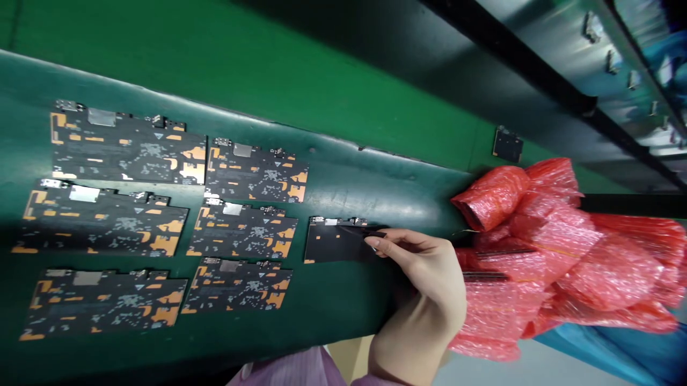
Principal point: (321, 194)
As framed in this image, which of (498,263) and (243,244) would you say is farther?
(498,263)

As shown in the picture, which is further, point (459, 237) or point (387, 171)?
point (459, 237)

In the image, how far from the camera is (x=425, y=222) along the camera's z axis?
26.2 centimetres

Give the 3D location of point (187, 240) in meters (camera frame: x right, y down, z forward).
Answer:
(-0.122, 0.056, 0.156)

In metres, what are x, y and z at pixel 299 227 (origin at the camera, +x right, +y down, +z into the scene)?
(-0.025, 0.049, 0.194)

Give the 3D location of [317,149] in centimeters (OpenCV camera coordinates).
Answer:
(-0.5, -6.5, 18.8)

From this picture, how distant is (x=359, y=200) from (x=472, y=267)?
197 mm

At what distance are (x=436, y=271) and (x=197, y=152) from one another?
271 millimetres

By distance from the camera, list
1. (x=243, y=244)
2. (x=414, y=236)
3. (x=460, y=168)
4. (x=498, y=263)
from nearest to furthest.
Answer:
(x=243, y=244) → (x=414, y=236) → (x=498, y=263) → (x=460, y=168)

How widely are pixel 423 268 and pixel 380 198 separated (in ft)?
0.360

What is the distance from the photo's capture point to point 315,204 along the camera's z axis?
198 mm

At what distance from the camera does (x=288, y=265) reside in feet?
0.632

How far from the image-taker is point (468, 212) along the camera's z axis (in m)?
0.269

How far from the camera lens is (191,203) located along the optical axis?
0.154 meters

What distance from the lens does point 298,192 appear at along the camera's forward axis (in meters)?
0.186

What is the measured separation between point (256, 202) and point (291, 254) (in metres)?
0.087

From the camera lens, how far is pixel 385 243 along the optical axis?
0.199 m

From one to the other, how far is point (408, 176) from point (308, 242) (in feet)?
0.589

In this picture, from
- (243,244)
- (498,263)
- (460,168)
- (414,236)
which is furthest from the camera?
(460,168)

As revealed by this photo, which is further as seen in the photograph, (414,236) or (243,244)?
(414,236)

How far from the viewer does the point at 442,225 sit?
0.276m

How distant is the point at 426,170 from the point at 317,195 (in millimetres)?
171

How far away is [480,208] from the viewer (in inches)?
9.77
